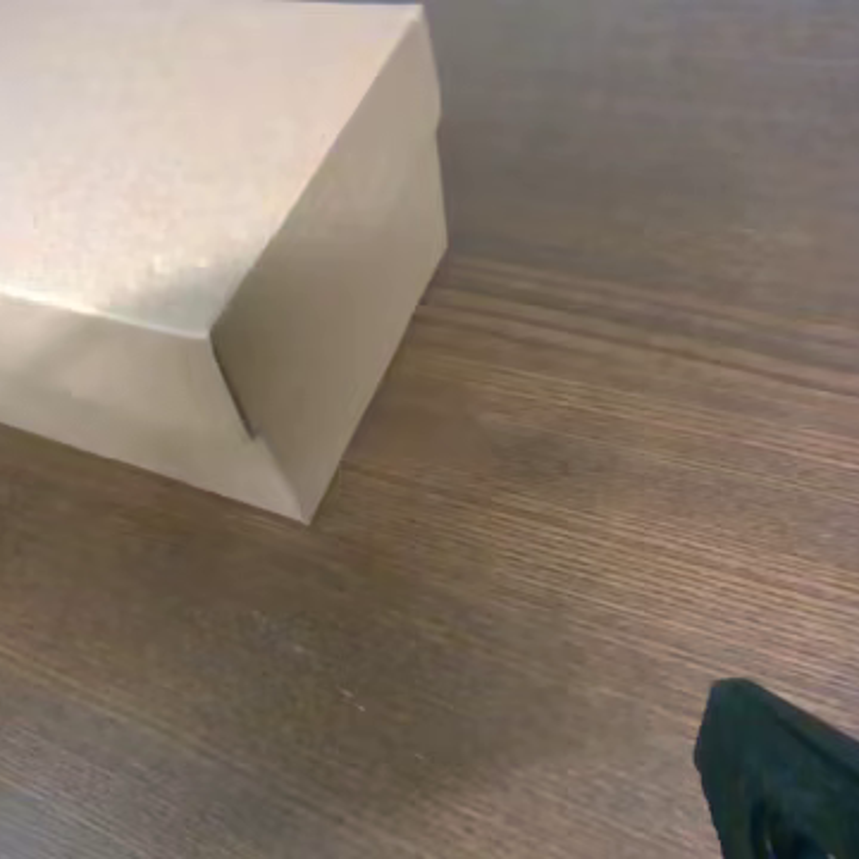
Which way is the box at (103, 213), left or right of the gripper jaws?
left

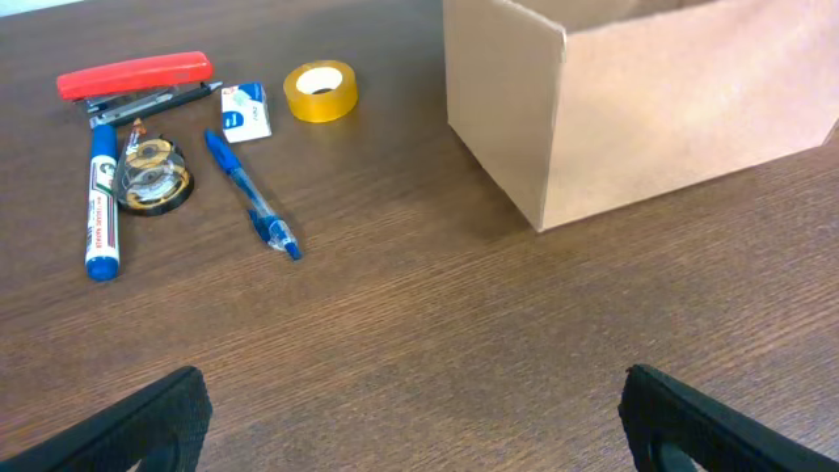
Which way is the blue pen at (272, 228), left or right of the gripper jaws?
left

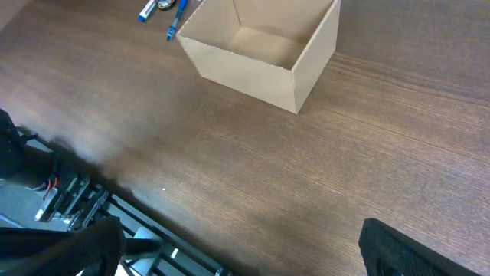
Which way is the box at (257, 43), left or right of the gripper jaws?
right

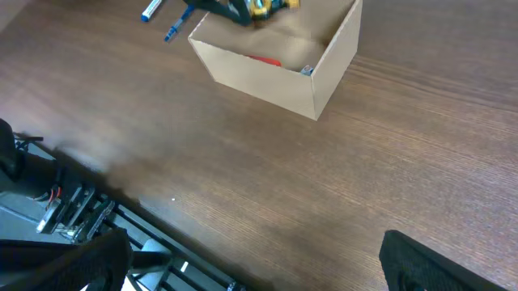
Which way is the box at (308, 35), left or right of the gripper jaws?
right

